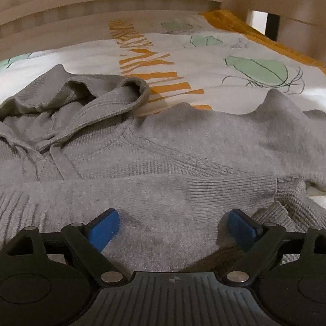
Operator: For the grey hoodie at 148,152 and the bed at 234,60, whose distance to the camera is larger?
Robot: the bed
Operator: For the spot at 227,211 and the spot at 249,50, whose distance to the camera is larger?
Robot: the spot at 249,50
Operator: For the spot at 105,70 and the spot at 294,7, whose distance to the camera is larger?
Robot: the spot at 294,7
